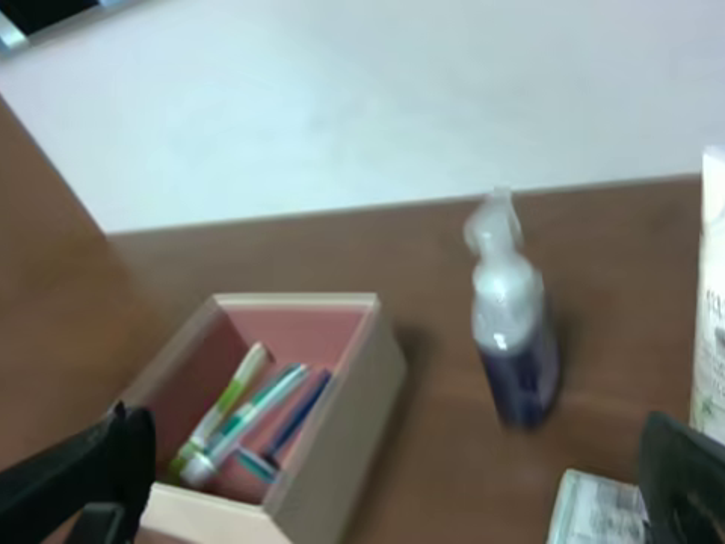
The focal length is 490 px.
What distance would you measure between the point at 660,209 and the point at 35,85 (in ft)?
3.313

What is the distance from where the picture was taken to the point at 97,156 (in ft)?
3.108

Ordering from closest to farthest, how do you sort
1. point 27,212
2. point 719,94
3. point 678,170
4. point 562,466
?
1. point 562,466
2. point 719,94
3. point 678,170
4. point 27,212

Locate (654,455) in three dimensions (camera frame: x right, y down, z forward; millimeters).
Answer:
(53, 33, 86)

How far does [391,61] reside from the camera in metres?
0.610

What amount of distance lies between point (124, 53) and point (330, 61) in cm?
35.2

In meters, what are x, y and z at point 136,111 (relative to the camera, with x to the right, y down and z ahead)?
(-0.374, -0.268, 0.836)

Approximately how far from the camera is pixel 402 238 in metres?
0.648

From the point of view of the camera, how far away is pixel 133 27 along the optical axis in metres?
0.734

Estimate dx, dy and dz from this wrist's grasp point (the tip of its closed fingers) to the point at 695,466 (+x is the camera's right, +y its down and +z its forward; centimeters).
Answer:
(4.6, -0.4, -2.2)

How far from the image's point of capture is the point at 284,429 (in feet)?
1.461

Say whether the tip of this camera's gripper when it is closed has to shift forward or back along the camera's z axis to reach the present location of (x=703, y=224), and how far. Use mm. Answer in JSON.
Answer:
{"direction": "forward", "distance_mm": 121}

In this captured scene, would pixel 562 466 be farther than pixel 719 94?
No

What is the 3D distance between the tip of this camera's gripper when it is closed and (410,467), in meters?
0.306

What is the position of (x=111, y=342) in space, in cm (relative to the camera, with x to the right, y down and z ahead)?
(-34.4, 9.6, 69.3)

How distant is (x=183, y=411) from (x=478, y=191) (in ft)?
1.507

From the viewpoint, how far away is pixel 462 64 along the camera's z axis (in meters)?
0.577

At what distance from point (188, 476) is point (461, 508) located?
9.15 inches

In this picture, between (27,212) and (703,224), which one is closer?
(703,224)

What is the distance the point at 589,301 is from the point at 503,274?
17.7 centimetres

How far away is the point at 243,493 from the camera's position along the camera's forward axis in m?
0.407

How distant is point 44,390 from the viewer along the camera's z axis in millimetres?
652

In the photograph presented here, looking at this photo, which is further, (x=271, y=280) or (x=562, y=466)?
(x=271, y=280)

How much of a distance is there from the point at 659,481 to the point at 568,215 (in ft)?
1.716

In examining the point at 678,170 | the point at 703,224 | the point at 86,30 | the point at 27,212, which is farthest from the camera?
the point at 27,212

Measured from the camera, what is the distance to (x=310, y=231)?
75.1 centimetres

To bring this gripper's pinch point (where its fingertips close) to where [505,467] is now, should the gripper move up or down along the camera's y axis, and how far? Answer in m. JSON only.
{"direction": "down", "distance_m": 0.106}
